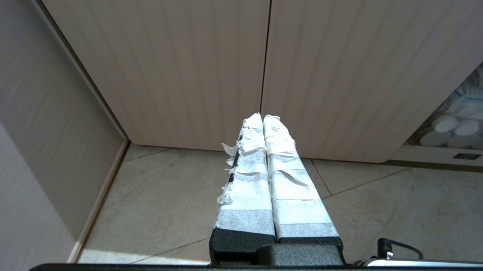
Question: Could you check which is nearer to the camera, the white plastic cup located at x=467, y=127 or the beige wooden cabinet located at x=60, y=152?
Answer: That would be the beige wooden cabinet.

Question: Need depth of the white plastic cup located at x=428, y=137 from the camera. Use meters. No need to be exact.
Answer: I'd say 0.78 m.

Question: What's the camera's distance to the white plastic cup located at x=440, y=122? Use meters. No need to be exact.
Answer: 0.72 m, roughly.

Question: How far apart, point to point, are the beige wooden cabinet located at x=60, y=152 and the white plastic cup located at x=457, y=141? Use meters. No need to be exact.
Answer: Roughly 1.14 m in a straight line.

